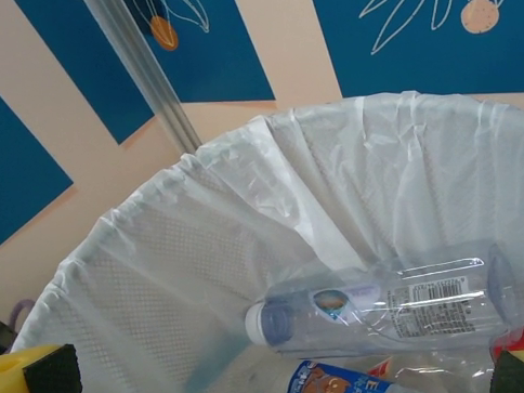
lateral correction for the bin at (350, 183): right
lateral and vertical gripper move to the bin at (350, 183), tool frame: right 3.9 cm; down 2.5 cm
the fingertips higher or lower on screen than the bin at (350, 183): lower
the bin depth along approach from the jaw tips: 16.8 cm
